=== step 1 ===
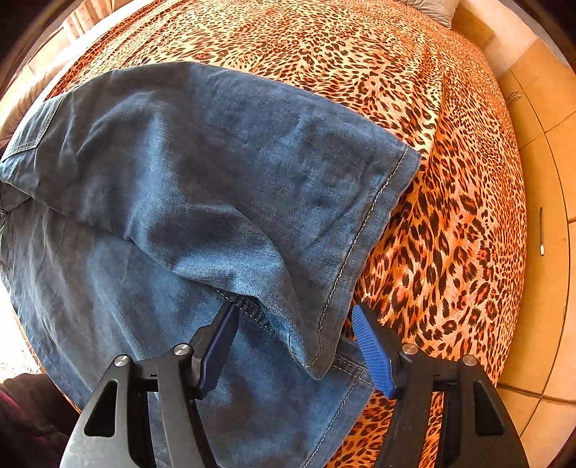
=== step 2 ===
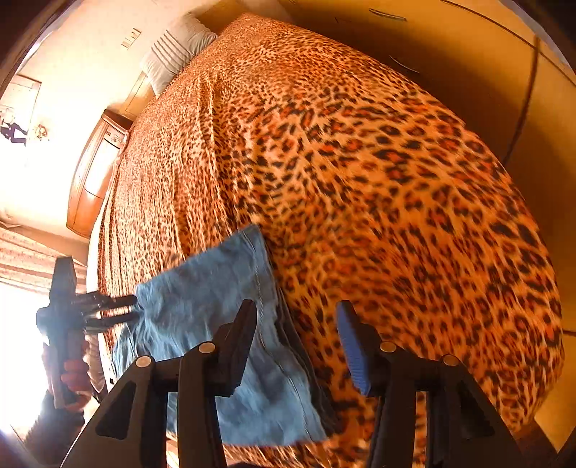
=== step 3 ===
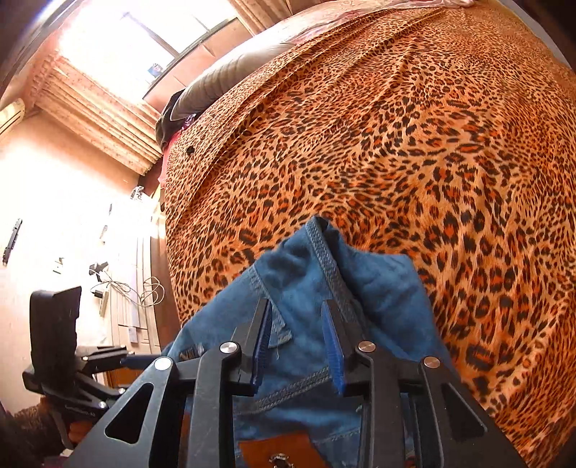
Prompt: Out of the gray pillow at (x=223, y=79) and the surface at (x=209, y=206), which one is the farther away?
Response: the gray pillow at (x=223, y=79)

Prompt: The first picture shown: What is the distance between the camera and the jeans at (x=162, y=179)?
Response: 5.0 inches

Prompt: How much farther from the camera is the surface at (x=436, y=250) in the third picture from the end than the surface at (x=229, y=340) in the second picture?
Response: 3.2 inches

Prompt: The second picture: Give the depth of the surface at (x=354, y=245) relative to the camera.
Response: 6.8 inches

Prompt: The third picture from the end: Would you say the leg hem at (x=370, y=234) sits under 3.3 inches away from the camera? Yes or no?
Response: no

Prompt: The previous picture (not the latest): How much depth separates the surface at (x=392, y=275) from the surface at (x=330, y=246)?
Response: 1.2 inches

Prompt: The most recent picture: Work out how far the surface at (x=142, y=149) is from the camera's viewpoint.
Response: 80.6 inches

